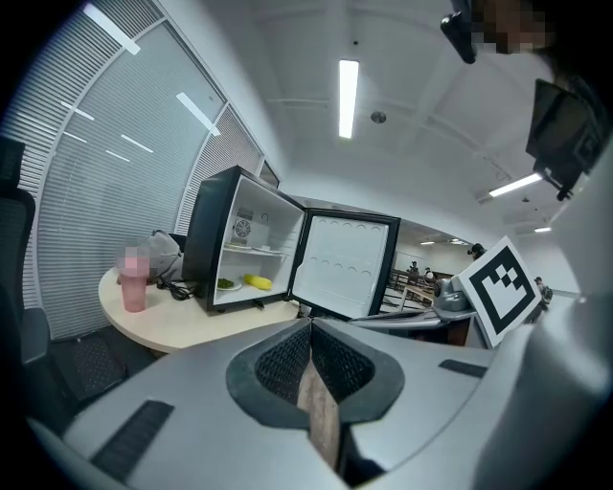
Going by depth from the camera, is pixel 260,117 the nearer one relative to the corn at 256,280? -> no
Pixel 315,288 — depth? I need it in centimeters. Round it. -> 62 centimeters
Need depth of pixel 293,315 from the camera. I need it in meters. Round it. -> 0.57 meters
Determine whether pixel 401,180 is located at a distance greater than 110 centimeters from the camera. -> yes
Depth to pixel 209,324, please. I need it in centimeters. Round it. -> 35 centimeters
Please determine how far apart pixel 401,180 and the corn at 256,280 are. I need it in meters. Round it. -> 3.41 meters
